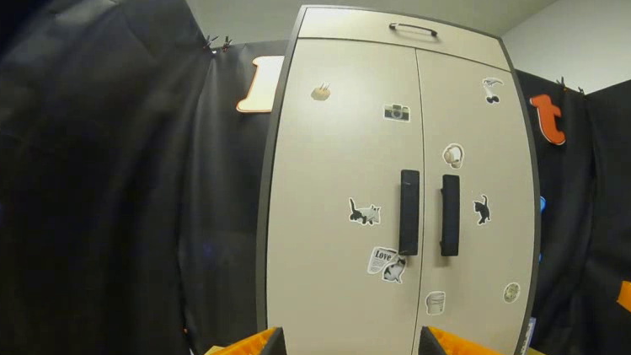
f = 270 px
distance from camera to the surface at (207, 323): 0.761 m
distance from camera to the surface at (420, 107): 0.442 m
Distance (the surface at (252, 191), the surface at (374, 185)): 0.534 m
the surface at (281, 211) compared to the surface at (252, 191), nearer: the surface at (281, 211)
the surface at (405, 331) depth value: 0.357 m
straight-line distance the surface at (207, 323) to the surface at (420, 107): 0.966 m
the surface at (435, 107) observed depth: 0.441 m
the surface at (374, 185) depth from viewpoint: 0.411 m
